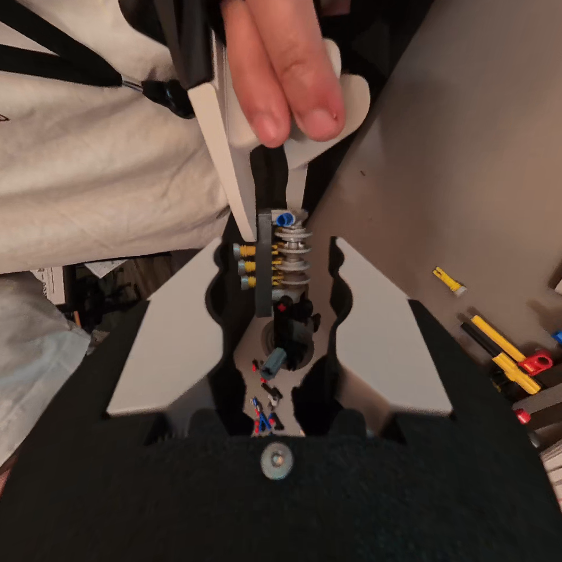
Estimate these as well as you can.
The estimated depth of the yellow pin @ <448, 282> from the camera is 18.3 cm.
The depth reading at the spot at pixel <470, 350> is 18.5 cm.
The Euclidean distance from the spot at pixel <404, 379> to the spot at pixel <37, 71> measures 28.6 cm.
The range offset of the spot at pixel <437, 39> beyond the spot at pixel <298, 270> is 3.0 cm.
